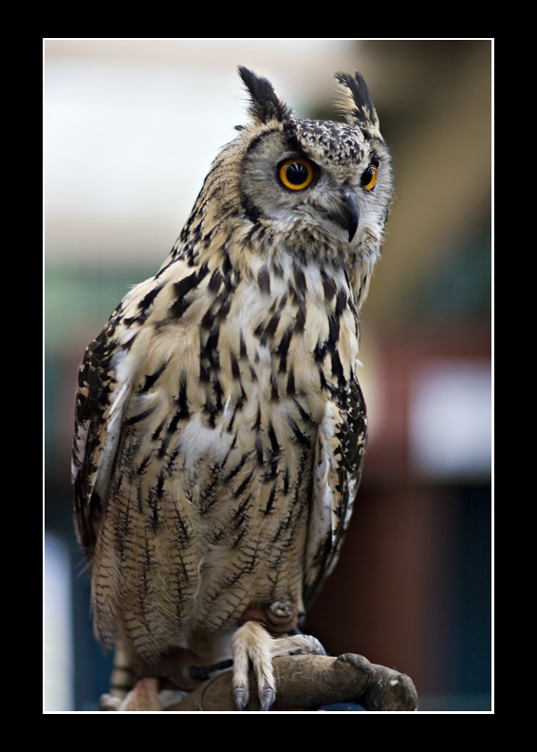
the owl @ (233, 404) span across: 19cm.
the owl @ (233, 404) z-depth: 54cm.
